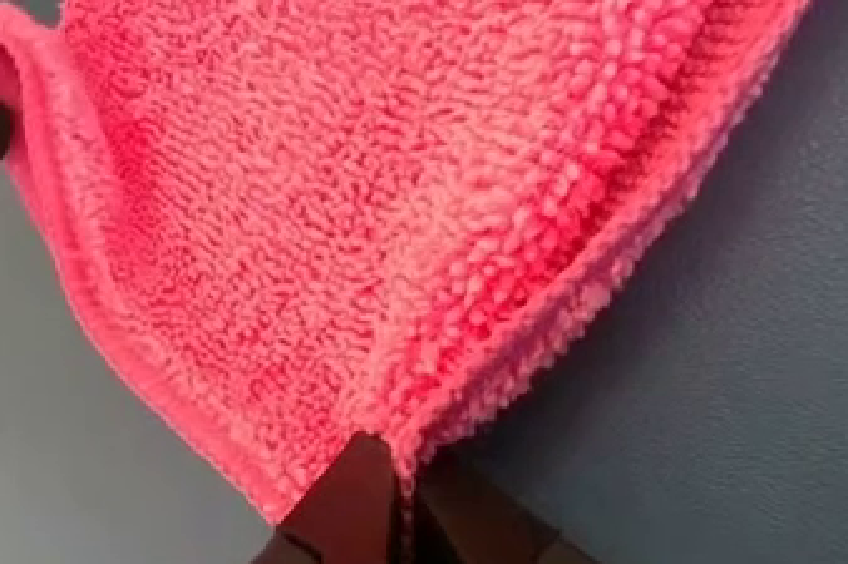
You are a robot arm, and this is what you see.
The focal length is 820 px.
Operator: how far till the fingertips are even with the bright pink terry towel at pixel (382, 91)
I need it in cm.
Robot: 2.9 centimeters
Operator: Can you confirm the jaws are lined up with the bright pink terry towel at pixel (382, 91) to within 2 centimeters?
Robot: no
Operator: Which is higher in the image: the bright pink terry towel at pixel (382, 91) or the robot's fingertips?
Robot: the bright pink terry towel at pixel (382, 91)
